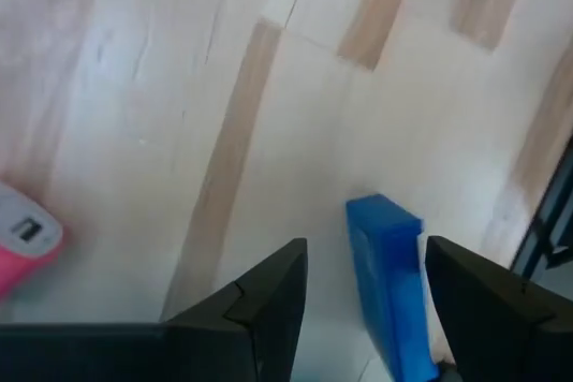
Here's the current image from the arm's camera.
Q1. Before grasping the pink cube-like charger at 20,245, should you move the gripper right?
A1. nope

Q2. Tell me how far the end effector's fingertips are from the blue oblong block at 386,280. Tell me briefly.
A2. The blue oblong block at 386,280 sits 1.0 centimeters from the gripper's fingertips.

